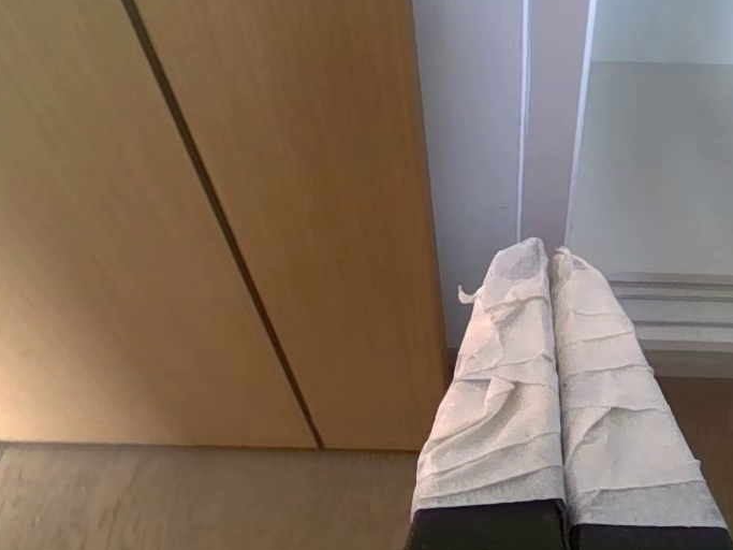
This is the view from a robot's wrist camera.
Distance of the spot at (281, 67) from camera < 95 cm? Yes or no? yes
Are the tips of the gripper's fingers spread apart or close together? The tips of the fingers are close together.
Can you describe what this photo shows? Two gripper fingers wrapped in whitish, wrinkled tape or cloth reach in from the bottom right. On the left are large light-brown wood-look panels with a dark gap between them, above a brown surface. Pale white and grey frames or panels fill the upper right.
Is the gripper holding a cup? No, it isn't holding a cup.
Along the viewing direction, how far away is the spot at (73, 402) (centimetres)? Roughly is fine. 81
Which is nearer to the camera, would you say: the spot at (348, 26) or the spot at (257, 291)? spot at (348, 26)
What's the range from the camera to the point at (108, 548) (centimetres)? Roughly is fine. 82
